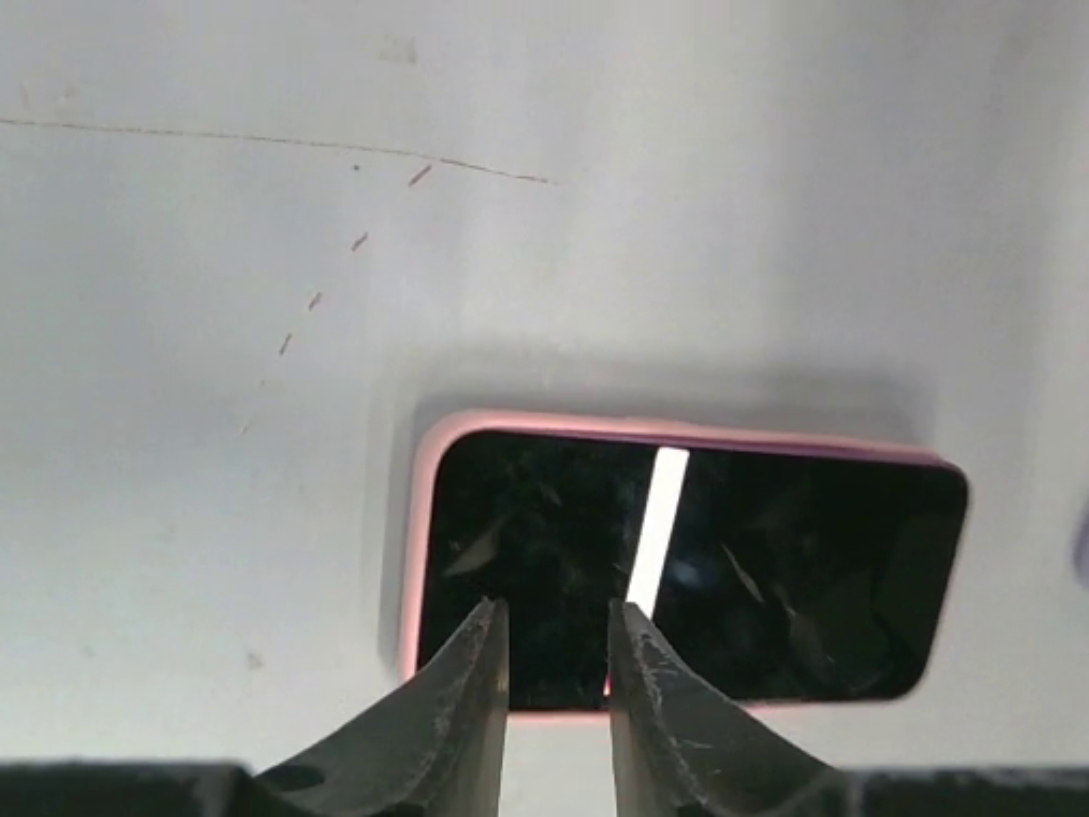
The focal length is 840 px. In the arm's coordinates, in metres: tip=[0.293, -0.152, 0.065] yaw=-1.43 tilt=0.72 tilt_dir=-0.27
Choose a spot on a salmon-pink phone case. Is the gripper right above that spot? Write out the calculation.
Salmon-pink phone case: at (669, 428)
Spot straight below the gripper: (490, 547)
Error right in the picture: about 0.046 m
Error up in the picture: about 0.024 m
Picture right, in the arm's axes = (cos(yaw), sin(yaw)) = (cos(-1.43), sin(-1.43)) = (0.140, -0.990)
Picture up, in the arm's axes = (-sin(yaw), cos(yaw)) = (0.990, 0.140)
Move = error right * picture right + error up * picture up = 0.046 * (0.140, -0.990) + 0.024 * (0.990, 0.140) = (0.030, -0.042) m
Goal = tip + move = (0.293, -0.152) + (0.030, -0.042) = (0.323, -0.194) m
Distance to move = sqrt(0.030^2 + (-0.042)^2) = 0.052 m
Lined up (within 0.02 m)? 0.052 >= 0.02, so no
